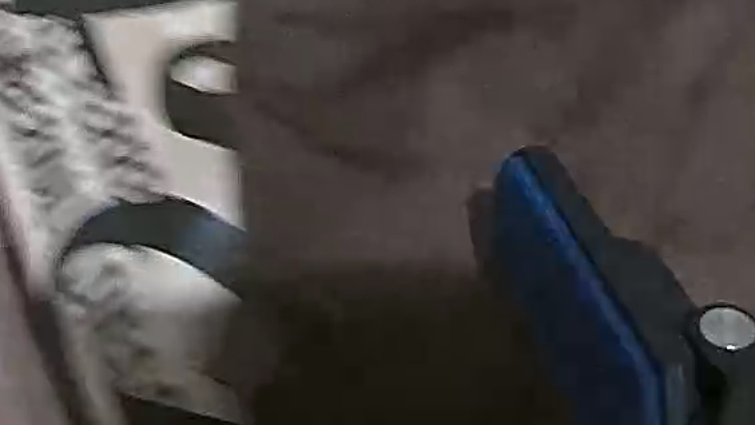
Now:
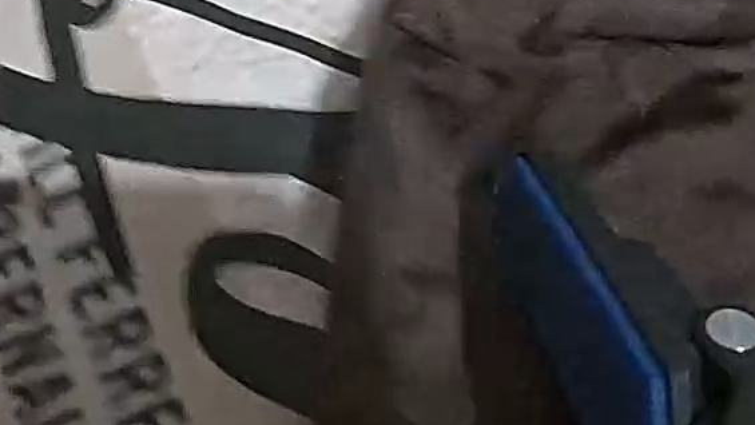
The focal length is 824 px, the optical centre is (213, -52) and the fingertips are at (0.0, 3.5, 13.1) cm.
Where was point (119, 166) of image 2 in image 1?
[102, 18]
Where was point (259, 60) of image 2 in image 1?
out of view
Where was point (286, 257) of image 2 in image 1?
[226, 51]
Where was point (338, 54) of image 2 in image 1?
out of view
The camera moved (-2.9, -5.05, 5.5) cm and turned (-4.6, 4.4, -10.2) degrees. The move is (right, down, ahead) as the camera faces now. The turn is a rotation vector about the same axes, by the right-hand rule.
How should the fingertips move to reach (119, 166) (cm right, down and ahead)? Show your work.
In image 1: (102, 18)
Lens distortion: small
Corrected for the turn = (102, 18) rotated by (4.6, -4.4, 10.2) degrees = (33, -74)
Disparity in y = -74 - 166 = -240 px
Pixels from centre = -74 - (-52) = -22 px
Depth = (focal length × move down - pixels from centre × move ahead) / disparity = (824 × (-5.05) - (-22) × 5.5) / (-240) = (-4161.2 - (-121)) / (-240) = -4040.2 / (-240) = 16.8 cm
Right of the camera ≈ -2.0 cm
Down from the camera ≈ 4.6 cm
From the fingertips = (right, down, depth) - fingertips = (-2.0, 4.6, 16.8) - (0.0, 3.5, 13.1) = (-2.0, 1.1, 3.7) cm
Would the fingertips close on that exact spot? no
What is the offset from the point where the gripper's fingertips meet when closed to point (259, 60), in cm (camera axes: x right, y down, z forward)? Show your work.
In image 1: out of view, so can't triangulate
Depth ≈ 17.5 cm
Right of the camera = (x - centre x) × depth / focal length = (259 - 213) × 17.5 / 824 = 1.0 cm
Down from the camera = (y - centre y) × depth / focal length = (60 - (-52)) × 17.5 / 824 = 2.4 cm
From the fingertips = (right, down, depth) - fingertips = (1.0, 2.4, 17.5) - (0.0, 3.5, 13.1) = (1.0, -1.1, 4.4) cm
Would the fingertips close on that exact spot? no
